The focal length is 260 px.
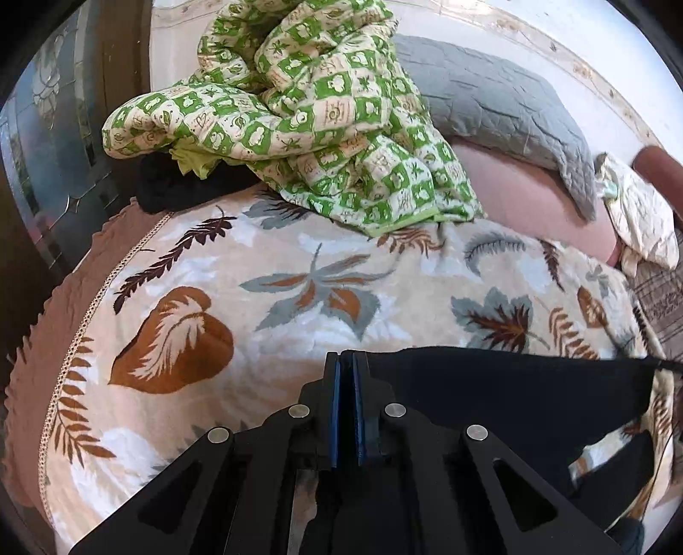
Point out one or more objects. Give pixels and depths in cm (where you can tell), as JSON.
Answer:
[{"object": "cream cloth", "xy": [640, 218]}, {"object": "cream leaf-print blanket", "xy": [273, 308], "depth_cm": 23.9}, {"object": "green checked quilt", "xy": [307, 115], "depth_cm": 23.8}, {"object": "grey quilted pillow", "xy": [500, 98], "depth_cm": 32.0}, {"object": "black pants", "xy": [504, 397]}]

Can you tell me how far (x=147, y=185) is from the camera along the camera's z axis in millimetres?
303

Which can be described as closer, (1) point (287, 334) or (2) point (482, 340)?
(1) point (287, 334)

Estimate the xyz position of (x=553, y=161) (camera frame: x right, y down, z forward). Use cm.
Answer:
(43.3, -26.9, 36.4)

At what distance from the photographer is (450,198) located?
387 mm

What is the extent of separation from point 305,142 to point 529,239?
49.7 centimetres

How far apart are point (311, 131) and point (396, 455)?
0.982ft

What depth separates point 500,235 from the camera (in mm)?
437

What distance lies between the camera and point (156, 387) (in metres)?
0.164

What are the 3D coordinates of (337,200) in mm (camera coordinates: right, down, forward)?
(-10, -127, 352)

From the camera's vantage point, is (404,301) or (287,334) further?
(404,301)

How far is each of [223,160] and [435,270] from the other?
34.9 centimetres

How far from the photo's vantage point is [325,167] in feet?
1.086

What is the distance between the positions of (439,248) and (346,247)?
135mm

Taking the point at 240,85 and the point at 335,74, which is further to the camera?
the point at 240,85

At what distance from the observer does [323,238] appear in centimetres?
33.1

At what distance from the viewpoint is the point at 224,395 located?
173 mm

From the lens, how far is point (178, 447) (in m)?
0.139
